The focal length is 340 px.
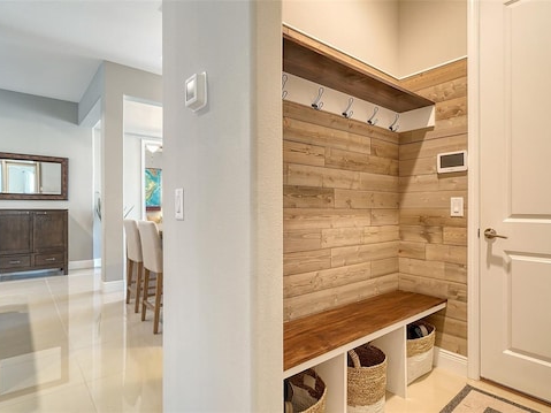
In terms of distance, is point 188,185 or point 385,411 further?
point 385,411

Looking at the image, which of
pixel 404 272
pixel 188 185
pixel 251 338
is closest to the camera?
pixel 251 338

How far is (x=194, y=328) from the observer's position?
1.30 m

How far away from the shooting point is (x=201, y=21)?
1241 millimetres

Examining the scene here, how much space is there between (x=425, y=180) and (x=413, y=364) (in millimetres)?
1174

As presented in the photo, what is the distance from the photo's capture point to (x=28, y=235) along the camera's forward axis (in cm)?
539

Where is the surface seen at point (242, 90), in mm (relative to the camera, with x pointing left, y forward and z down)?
(96, 1009, -344)

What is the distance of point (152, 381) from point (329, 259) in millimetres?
1372

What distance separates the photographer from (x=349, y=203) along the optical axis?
2.06 meters

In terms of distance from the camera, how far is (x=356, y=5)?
6.89ft

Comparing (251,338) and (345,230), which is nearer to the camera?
(251,338)

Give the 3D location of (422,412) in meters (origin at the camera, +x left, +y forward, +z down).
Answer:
(-0.78, 1.72, 1.08)

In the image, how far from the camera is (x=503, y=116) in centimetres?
185

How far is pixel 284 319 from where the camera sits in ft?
5.82

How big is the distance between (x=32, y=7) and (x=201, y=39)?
9.69 feet

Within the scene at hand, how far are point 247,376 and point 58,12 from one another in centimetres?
369

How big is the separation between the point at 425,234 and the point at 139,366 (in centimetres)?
216

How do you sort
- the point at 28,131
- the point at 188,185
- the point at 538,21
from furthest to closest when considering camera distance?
1. the point at 28,131
2. the point at 538,21
3. the point at 188,185

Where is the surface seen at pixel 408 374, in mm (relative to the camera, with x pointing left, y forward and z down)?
(-804, 1964, 1007)

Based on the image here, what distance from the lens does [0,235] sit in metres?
5.21

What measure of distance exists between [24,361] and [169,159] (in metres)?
2.08

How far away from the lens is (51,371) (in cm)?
236

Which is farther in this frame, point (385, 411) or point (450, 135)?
point (450, 135)
